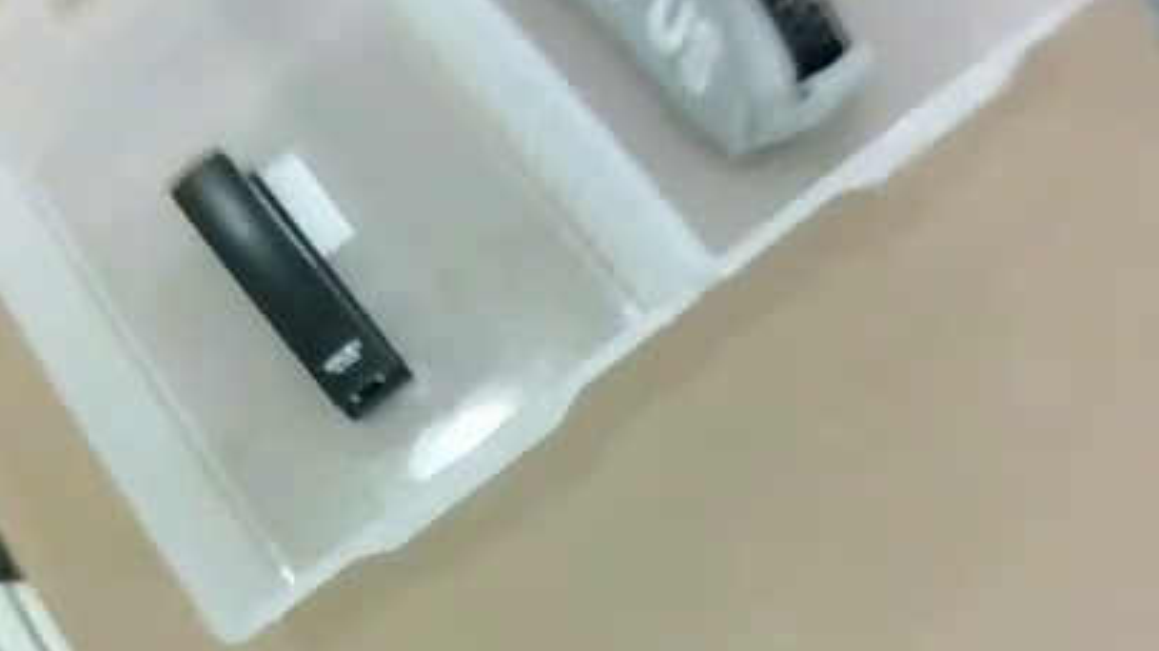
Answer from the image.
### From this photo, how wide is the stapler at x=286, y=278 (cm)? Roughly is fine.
around 3 cm

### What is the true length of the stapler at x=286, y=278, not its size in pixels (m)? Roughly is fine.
around 0.12 m

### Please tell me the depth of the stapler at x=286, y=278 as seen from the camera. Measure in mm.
around 393 mm

